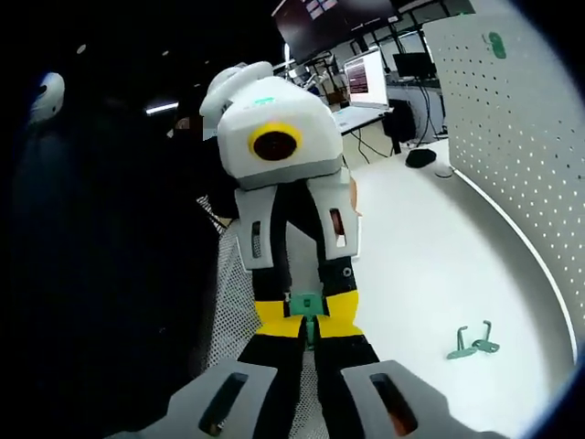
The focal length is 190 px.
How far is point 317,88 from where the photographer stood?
136.15 inches

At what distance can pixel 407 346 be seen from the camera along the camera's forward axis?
19.1 centimetres

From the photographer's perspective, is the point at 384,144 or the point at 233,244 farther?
the point at 384,144

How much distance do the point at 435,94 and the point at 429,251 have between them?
2099mm

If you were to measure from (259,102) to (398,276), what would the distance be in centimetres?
29.6

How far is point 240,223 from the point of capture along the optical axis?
0.451 ft

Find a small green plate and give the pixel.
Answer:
[496, 44]

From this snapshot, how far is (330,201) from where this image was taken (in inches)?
5.04

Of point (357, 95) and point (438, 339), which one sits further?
point (357, 95)

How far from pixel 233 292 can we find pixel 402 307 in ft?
0.760

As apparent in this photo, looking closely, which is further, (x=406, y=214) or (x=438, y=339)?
(x=406, y=214)

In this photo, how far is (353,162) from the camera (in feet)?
7.472

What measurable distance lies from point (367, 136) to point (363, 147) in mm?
397

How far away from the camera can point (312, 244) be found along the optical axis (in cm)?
37.9

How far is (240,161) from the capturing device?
0.342 ft

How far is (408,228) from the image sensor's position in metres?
0.332

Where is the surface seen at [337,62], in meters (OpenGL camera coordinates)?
(0.669, 3.236, -2.815)

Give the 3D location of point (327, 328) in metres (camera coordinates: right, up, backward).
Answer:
(0.012, -0.055, -0.091)
